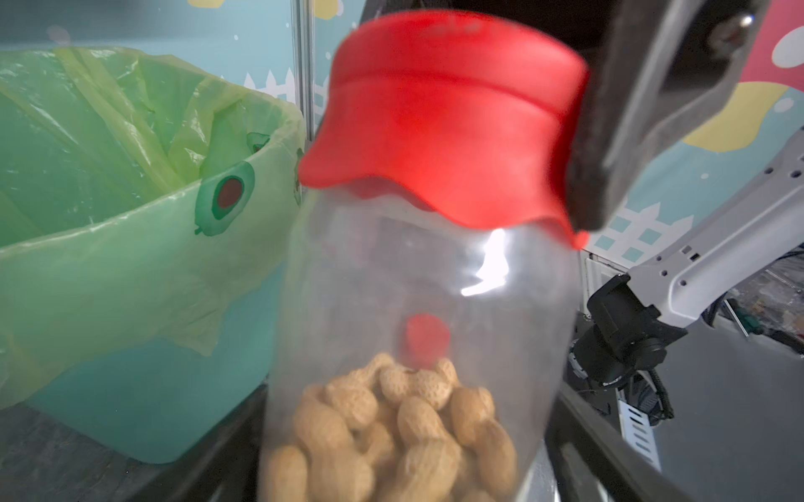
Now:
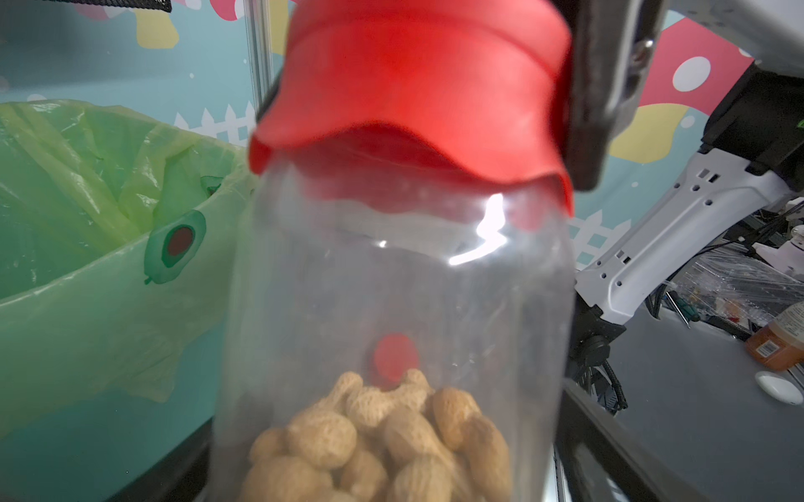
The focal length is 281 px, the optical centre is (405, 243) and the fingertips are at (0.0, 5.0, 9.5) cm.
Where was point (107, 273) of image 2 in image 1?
[160, 218]
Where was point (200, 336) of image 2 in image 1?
[244, 294]
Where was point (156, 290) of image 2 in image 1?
[206, 242]
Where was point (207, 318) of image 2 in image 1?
[252, 277]
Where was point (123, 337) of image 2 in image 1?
[173, 287]
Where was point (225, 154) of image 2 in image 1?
[273, 110]
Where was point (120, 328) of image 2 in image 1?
[170, 277]
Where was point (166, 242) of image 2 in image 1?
[216, 193]
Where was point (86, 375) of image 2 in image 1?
[137, 321]
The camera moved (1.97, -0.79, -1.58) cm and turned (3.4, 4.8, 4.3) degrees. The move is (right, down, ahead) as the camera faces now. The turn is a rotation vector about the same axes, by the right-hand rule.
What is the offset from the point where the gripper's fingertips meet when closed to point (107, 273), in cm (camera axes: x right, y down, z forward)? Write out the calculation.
Match in image 1: (160, 218)
Lens distortion: small, but non-square pixels can throw off triangulation
Depth by eye ≈ 12.7 cm
Right of the camera = (x − centre x) × depth / focal length = (107 − 405) × 12.7 / 281 = -13.5 cm
Down from the camera = (y − centre y) × depth / focal length = (273 − 243) × 12.7 / 281 = 1.4 cm
Offset = (right, down, depth) − fingertips = (-13.5, 1.4, 12.7) − (0.0, 5.0, 9.5) = (-13.5, -3.6, 3.2) cm
Between the fingers? no
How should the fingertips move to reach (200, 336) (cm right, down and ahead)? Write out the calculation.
Match in image 1: (244, 294)
Lens distortion: small
Without the rotation = (244, 294) rotated by (-3.4, -4.8, -4.3) degrees = (214, 328)
Disparity in x = 214 − 200 = 14 px
Pixels from centre = 214 − 405 = -191 px
Depth = (focal length × move right − pixels from centre × move ahead) / disparity = (281 × 1.97 − (-191) × (-1.58)) / 14 = (553.57 − 301.78) / 14 = 251.79 / 14 = 18.0 cm
Right of the camera ≈ -13.2 cm
Down from the camera ≈ 5.6 cm
Offset = (right, down, depth) − fingertips = (-13.2, 5.6, 18.0) − (0.0, 5.0, 9.5) = (-13.2, 0.6, 8.5) cm
Between the fingers? no
